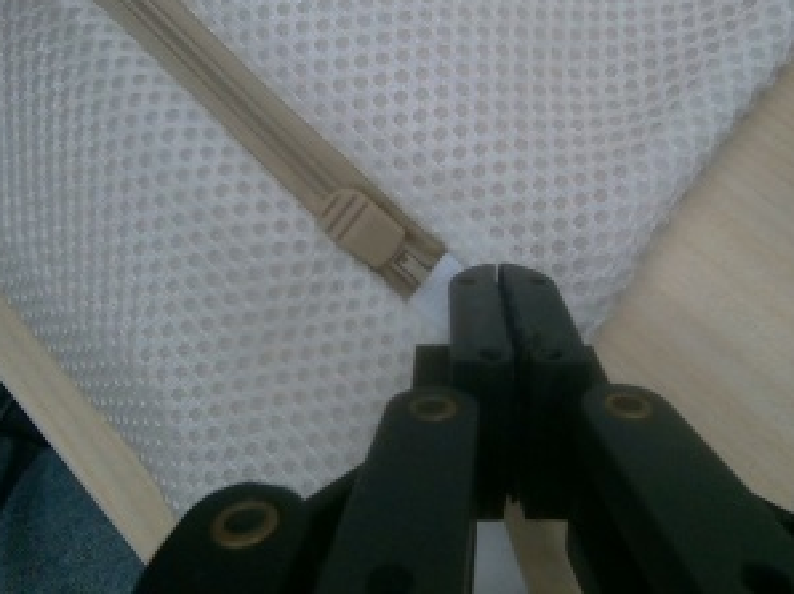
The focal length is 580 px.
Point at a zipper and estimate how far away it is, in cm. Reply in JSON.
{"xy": [369, 227], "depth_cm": 11.8}
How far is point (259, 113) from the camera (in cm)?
12.4
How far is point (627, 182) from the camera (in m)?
0.117
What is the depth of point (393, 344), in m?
0.104
